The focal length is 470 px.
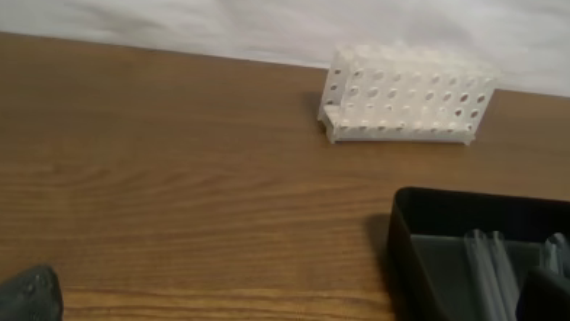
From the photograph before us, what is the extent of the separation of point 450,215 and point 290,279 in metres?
0.146

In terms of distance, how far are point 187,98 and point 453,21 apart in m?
0.382

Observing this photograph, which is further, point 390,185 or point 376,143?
point 376,143

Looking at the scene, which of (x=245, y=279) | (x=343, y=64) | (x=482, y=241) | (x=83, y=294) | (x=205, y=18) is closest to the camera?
(x=83, y=294)

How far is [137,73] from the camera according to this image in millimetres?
548

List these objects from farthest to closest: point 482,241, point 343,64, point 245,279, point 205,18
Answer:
1. point 205,18
2. point 343,64
3. point 482,241
4. point 245,279

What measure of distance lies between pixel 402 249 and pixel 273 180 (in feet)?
0.442

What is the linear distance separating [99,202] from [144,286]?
9.0cm

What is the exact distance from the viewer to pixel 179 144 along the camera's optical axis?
0.447 m

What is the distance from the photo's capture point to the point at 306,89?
0.598 metres

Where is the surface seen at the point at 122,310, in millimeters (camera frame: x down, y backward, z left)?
(91, -297, 100)

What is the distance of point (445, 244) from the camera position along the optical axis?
0.395 m

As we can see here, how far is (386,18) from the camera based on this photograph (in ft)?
2.040

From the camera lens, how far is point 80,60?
1.807 ft

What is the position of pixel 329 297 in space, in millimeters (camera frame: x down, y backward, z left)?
(94, -335, -31)

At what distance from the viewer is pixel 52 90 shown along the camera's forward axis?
48.4 cm

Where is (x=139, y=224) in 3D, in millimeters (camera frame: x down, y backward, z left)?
(47, -356, 108)

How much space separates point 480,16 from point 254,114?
36.2 centimetres

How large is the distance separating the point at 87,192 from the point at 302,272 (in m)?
0.179

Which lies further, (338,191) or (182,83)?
(182,83)

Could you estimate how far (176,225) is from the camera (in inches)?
14.29

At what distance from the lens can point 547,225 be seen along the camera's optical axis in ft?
1.338

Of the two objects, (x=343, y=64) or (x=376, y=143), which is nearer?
(x=343, y=64)
